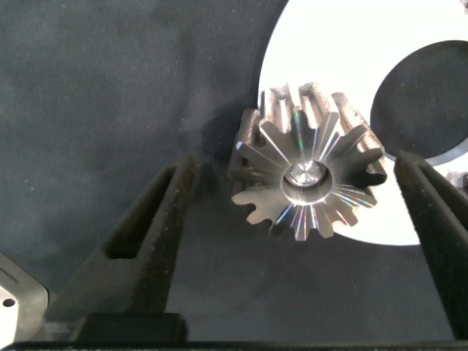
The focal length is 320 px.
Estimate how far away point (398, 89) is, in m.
0.126
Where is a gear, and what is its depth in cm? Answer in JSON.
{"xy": [301, 164], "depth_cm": 10.7}
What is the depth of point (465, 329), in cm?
8.1
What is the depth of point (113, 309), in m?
0.066
